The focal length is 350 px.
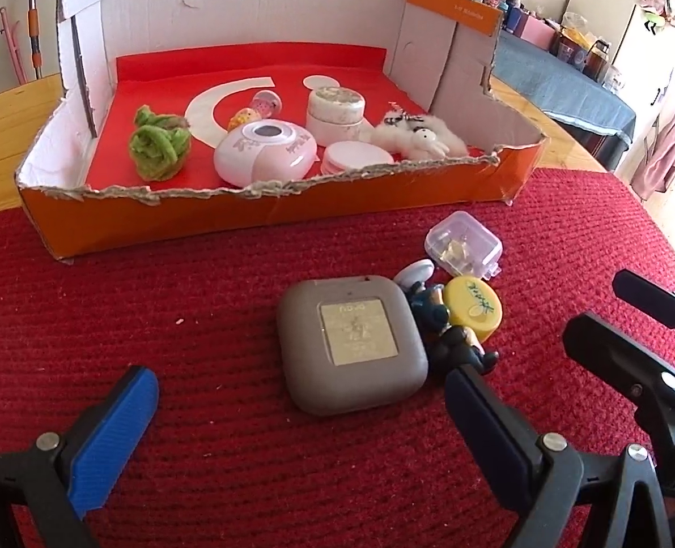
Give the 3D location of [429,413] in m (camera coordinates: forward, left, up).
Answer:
(0.119, -0.035, -0.051)

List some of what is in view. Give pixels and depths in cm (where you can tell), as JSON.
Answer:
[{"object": "orange cardboard box", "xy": [277, 208], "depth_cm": 14.0}, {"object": "grey square case", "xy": [351, 343], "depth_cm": 11.0}, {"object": "white jar", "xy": [335, 107], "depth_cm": 18.5}, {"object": "white plush", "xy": [416, 134], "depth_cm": 19.0}, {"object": "small blue figurine", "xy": [448, 329], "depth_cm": 12.4}, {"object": "clear plastic box", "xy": [463, 245]}]

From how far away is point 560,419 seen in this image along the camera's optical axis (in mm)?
124

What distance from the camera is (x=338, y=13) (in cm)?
25.4

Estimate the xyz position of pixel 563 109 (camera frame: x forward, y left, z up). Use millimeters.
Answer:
(876, -765, 530)

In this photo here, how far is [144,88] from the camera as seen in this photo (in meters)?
0.224

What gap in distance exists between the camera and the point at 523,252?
0.187m

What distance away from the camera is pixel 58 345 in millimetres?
101

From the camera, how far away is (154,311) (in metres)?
0.120

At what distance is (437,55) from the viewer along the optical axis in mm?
246

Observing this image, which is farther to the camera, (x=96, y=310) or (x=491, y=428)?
(x=96, y=310)

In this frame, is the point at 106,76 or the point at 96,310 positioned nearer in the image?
the point at 96,310

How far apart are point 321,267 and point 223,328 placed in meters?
0.050

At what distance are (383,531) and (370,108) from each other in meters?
0.274

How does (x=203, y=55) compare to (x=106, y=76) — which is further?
(x=203, y=55)

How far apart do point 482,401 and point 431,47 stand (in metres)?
0.286

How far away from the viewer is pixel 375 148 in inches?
7.45

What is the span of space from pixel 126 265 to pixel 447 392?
136 mm
